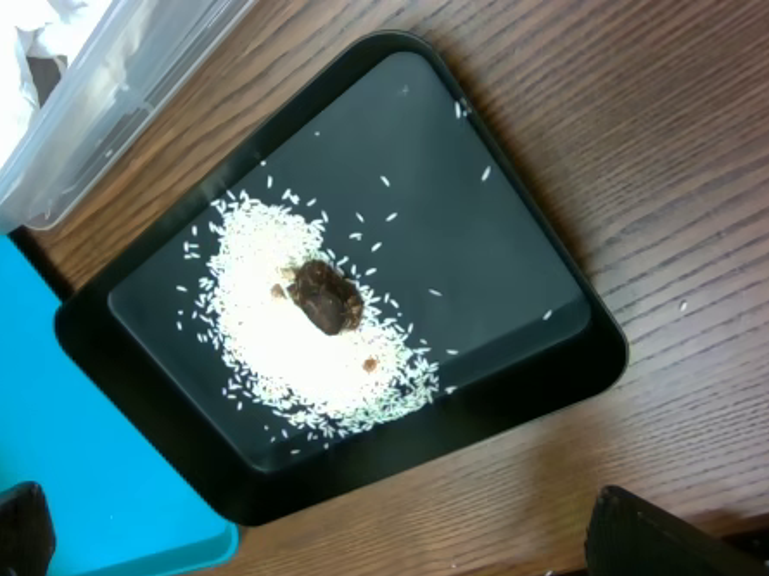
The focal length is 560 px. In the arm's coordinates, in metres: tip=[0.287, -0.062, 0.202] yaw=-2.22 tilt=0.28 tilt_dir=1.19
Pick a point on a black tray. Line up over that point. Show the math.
Black tray: at (387, 123)
Going straight down, the gripper lands at: (433, 183)
Error right in the image ≈ -0.024 m
Error up in the image ≈ 0.027 m
Image right, in the arm's axes = (cos(yaw), sin(yaw)) = (cos(-2.22), sin(-2.22)) = (-0.605, -0.797)
Image up, in the arm's axes = (-sin(yaw), cos(yaw)) = (0.797, -0.605)
Move = error right * image right + error up * image up = -0.024 * (-0.605, -0.797) + 0.027 * (0.797, -0.605) = (0.036, 0.003) m
Target = tip + move = (0.287, -0.062) + (0.036, 0.003) = (0.323, -0.059) m
Length of the move = sqrt(0.036^2 + 0.003^2) = 0.036 m
Lined up to begin with (within 0.02 m)? 0.036 >= 0.02, so no
